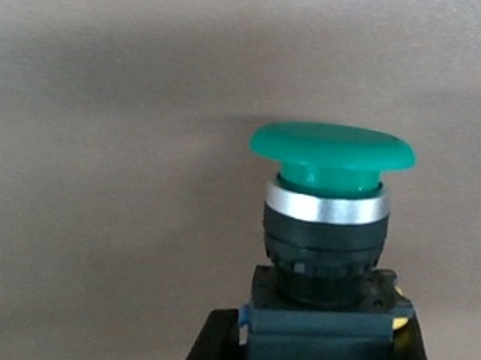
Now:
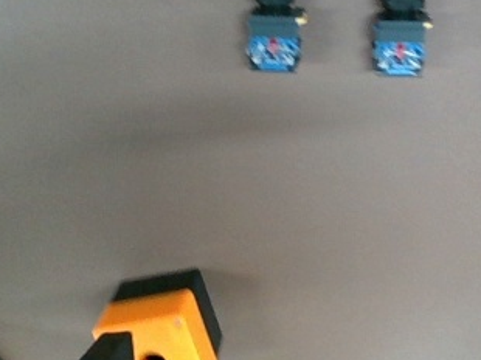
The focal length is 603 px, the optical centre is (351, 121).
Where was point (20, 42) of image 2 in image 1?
out of view
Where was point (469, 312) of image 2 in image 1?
out of view
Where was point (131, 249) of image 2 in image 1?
out of view
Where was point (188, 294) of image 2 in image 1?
out of view
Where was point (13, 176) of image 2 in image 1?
out of view
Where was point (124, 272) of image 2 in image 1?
out of view
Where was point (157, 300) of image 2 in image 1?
out of view
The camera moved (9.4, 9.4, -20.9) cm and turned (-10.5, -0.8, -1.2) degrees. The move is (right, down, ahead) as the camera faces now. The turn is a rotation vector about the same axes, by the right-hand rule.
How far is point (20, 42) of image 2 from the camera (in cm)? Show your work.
Same point in image 1: out of view, so can't triangulate
Depth ≈ 43.1 cm
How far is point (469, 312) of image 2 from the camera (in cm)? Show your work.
Same point in image 1: out of view, so can't triangulate
Depth ≈ 52.7 cm
